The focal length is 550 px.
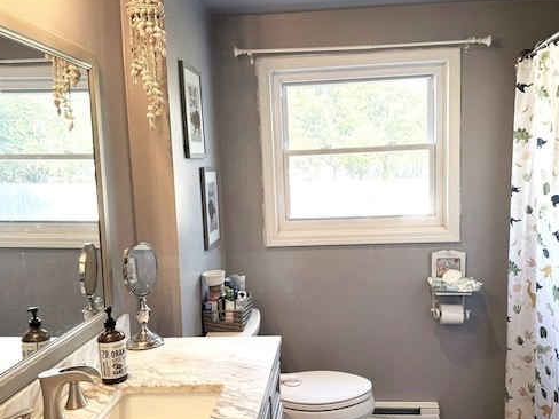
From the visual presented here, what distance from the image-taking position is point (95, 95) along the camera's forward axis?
1784mm

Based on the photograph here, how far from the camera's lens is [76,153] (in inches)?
66.0

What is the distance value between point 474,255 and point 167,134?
170 cm

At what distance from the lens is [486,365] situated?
286 cm

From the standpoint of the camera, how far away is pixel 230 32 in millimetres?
2827

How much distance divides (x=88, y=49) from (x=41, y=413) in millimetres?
1090

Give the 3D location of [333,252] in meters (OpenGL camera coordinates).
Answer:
(0.29, -0.23, -2.89)

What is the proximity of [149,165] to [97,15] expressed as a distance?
54 cm

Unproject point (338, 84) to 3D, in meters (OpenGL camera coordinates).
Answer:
(0.31, 0.66, -2.88)

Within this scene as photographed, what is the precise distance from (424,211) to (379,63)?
79 cm

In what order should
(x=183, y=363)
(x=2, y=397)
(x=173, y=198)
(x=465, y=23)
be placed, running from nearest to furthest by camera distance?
(x=2, y=397) < (x=183, y=363) < (x=173, y=198) < (x=465, y=23)

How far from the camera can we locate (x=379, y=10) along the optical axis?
2.75 meters

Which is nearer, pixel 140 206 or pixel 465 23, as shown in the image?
pixel 140 206

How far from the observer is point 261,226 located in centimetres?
291

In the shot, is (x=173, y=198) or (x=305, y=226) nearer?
(x=173, y=198)

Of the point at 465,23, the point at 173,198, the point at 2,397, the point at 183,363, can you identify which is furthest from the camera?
the point at 465,23

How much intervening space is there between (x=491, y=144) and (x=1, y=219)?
2273 mm

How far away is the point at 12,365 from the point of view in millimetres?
1311

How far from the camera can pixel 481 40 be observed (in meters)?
2.67

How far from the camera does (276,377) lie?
1832 millimetres

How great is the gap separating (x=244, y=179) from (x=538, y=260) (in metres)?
1.48

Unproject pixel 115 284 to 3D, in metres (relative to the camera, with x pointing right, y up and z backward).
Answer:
(-0.57, -0.26, -1.89)

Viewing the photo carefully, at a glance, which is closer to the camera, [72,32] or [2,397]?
[2,397]
